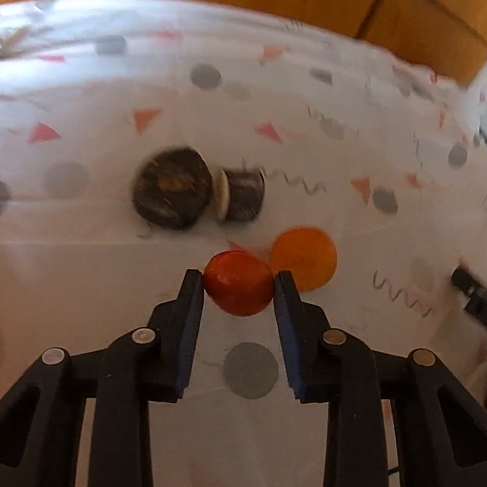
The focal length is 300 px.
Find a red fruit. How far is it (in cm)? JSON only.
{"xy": [238, 290], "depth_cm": 11.0}
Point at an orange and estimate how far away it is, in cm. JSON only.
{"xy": [304, 258], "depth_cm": 15.5}
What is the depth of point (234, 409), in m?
0.121
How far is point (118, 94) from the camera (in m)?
0.230
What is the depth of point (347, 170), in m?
0.255
